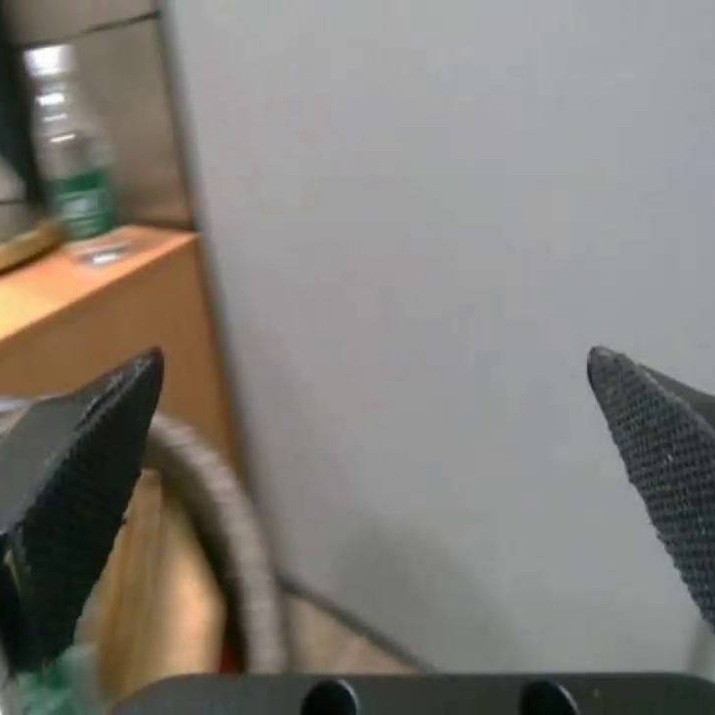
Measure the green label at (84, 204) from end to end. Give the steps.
Physical size: about 6.4 cm
Edge pixels: (56, 212), (111, 198)
Size in the image = sqrt((111 - 56)^2 + (212 - 198)^2) = 57 px
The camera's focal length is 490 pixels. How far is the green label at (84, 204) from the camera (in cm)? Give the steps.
Depth = focal length * physical size / size in the image = 490 * 6.4 / 57 = 55.0 cm
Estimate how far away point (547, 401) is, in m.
0.353
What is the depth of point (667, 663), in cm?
37.7
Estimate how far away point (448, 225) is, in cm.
34.8
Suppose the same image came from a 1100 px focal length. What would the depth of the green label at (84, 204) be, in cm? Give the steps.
Depth = focal length * physical size / size in the image = 1100 * 6.4 / 57 = 123.5 cm
